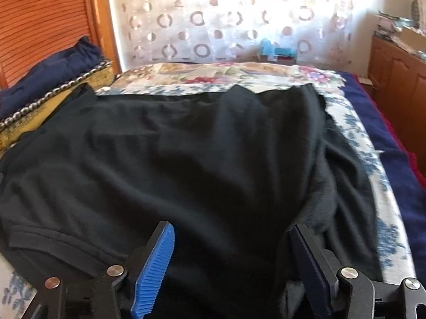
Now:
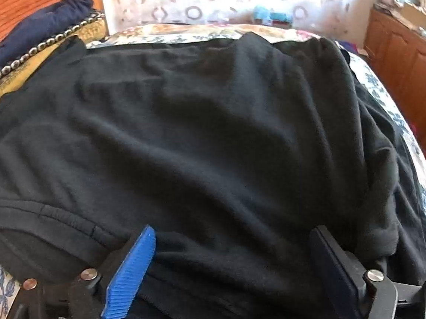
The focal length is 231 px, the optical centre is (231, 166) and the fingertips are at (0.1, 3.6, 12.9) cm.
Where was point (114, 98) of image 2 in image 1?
[118, 149]
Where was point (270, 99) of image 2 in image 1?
[240, 153]
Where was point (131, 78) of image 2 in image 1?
[132, 131]
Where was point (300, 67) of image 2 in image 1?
[273, 119]
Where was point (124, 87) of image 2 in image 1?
[126, 139]
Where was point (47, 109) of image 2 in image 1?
[62, 153]
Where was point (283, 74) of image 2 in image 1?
[257, 127]
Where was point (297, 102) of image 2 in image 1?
[264, 155]
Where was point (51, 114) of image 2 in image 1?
[66, 158]
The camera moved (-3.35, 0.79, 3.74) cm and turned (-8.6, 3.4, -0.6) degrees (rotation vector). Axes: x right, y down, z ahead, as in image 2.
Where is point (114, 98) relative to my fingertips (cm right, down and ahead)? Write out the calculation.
In image 1: (118, 149)
Lens distortion: too large to triangulate
Depth by eye ≈ 19.3 cm
Right of the camera ≈ -11.2 cm
Down from the camera ≈ -6.5 cm
From the fingertips = (right, down, depth) - fingertips = (-11.2, -6.5, 19.3) - (0.1, 3.6, 12.9) = (-11.3, -10.1, 6.4) cm
Between the fingers? no
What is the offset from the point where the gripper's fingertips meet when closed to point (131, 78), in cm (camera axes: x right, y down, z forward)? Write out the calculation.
In image 1: (132, 131)
Lens distortion: too large to triangulate
Depth by eye ≈ 21.4 cm
Right of the camera ≈ -10.5 cm
Down from the camera ≈ -9.3 cm
From the fingertips = (right, down, depth) - fingertips = (-10.5, -9.3, 21.4) - (0.1, 3.6, 12.9) = (-10.6, -12.9, 8.5) cm
Between the fingers? no
